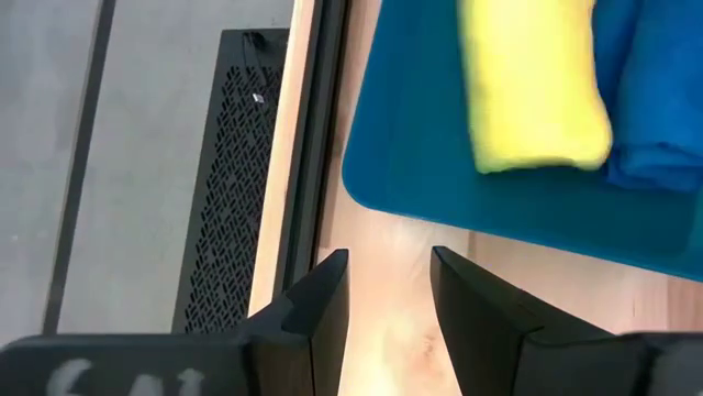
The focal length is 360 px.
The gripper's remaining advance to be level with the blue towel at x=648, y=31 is 94 mm.
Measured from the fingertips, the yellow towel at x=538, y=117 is 108 mm away.
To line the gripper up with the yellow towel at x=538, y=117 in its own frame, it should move 74 mm to the right and 36 mm up.
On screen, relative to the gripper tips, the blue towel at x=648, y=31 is higher.
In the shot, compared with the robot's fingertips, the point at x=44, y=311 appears lower.
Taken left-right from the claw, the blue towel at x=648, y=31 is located 133 mm to the right.
